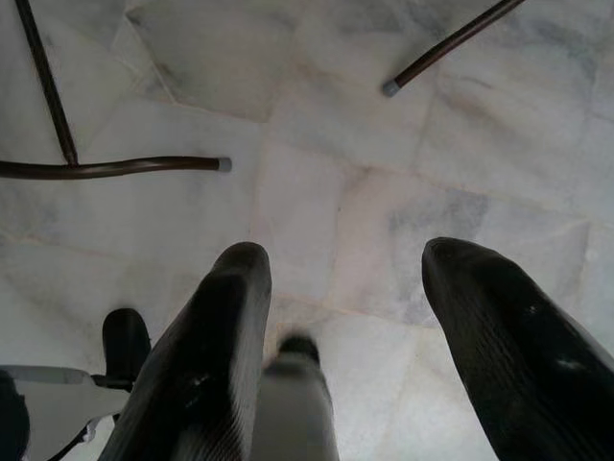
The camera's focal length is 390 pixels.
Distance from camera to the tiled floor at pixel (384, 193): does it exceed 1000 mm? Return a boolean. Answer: false
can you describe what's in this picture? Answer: two black gripper fingers are pointing over a pale, marble-like tiled floor, with some thin brown rods or legs with grey tips near the top.
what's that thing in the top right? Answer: a thin brown rod with a grey tip
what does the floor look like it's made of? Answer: it looks like marble or some similar stone tile.
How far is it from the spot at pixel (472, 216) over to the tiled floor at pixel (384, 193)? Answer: ~159 mm
